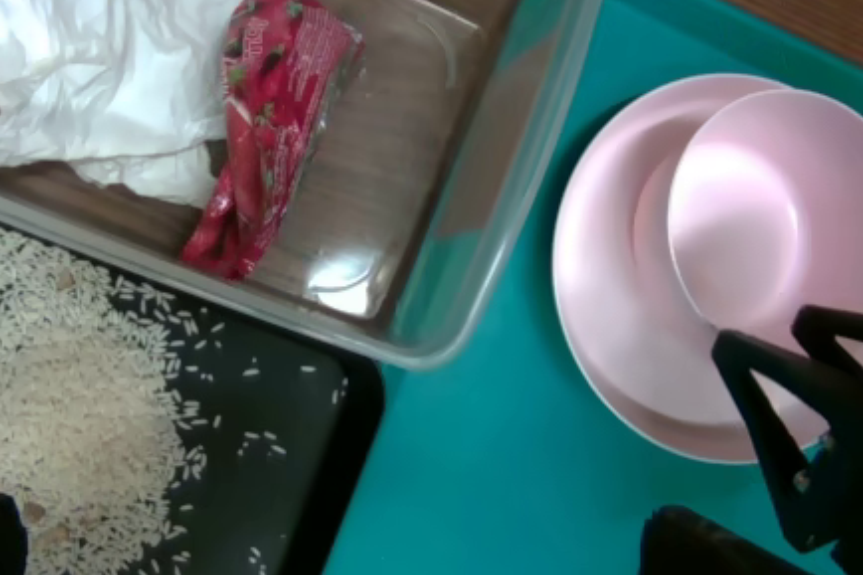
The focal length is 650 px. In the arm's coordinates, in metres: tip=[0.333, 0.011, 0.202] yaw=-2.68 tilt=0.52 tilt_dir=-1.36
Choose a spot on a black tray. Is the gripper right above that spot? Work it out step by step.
Black tray: at (317, 462)
Where the gripper would land: (273, 393)
Offset right in the picture ≈ 0.021 m
Offset up in the picture ≈ -0.033 m
Picture right, in the arm's axes = (cos(yaw), sin(yaw)) = (cos(-2.68), sin(-2.68)) = (-0.895, -0.445)
Picture up, in the arm's axes = (-sin(yaw), cos(yaw)) = (0.445, -0.895)
Move = offset right × picture right + offset up × picture up = 0.021 × (-0.895, -0.445) + (-0.033) × (0.445, -0.895) = (-0.033, 0.020) m
Target = tip + move = (0.333, 0.011) + (-0.033, 0.020) = (0.300, 0.031) m
Distance to move = √((-0.033)² + 0.020²) = 0.039 m
Lined up (within 0.02 m)? 0.039 ≥ 0.02, so no
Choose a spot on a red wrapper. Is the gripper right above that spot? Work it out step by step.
Red wrapper: at (271, 110)
Where the gripper would land: (273, 393)
Offset right in the picture ≈ -0.004 m
Offset up in the picture ≈ 0.115 m
Picture right, in the arm's axes = (cos(yaw), sin(yaw)) = (cos(-2.68), sin(-2.68)) = (-0.895, -0.445)
Picture up, in the arm's axes = (-sin(yaw), cos(yaw)) = (0.445, -0.895)
Move = offset right × picture right + offset up × picture up = -0.004 × (-0.895, -0.445) + 0.115 × (0.445, -0.895) = (0.055, -0.101) m
Target = tip + move = (0.333, 0.011) + (0.055, -0.101) = (0.388, -0.090) m
Distance to move = √(0.055² + (-0.101)²) = 0.115 m
Lined up (within 0.02 m)? 0.115 ≥ 0.02, so no
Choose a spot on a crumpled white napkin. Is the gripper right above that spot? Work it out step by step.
Crumpled white napkin: at (98, 50)
Where the gripper would land: (273, 393)
Offset right in the picture ≈ -0.074 m
Offset up in the picture ≈ 0.142 m
Picture right, in the arm's axes = (cos(yaw), sin(yaw)) = (cos(-2.68), sin(-2.68)) = (-0.895, -0.445)
Picture up, in the arm's axes = (-sin(yaw), cos(yaw)) = (0.445, -0.895)
Move = offset right × picture right + offset up × picture up = -0.074 × (-0.895, -0.445) + 0.142 × (0.445, -0.895) = (0.129, -0.094) m
Target = tip + move = (0.333, 0.011) + (0.129, -0.094) = (0.462, -0.083) m
Distance to move = √(0.129² + (-0.094)²) = 0.160 m
Lined up (within 0.02 m)? 0.160 ≥ 0.02, so no
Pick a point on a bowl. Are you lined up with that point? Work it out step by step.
Bowl: at (782, 203)
Where the gripper would land: (273, 393)
Offset right in the picture ≈ 0.259 m
Offset up in the picture ≈ 0.096 m
Picture right, in the arm's axes = (cos(yaw), sin(yaw)) = (cos(-2.68), sin(-2.68)) = (-0.895, -0.445)
Picture up, in the arm's axes = (-sin(yaw), cos(yaw)) = (0.445, -0.895)
Move = offset right × picture right + offset up × picture up = 0.259 × (-0.895, -0.445) + 0.096 × (0.445, -0.895) = (-0.189, -0.201) m
Target = tip + move = (0.333, 0.011) + (-0.189, -0.201) = (0.144, -0.190) m
Distance to move = √((-0.189)² + (-0.201)²) = 0.276 m
Lined up (within 0.02 m)? 0.276 ≥ 0.02, so no
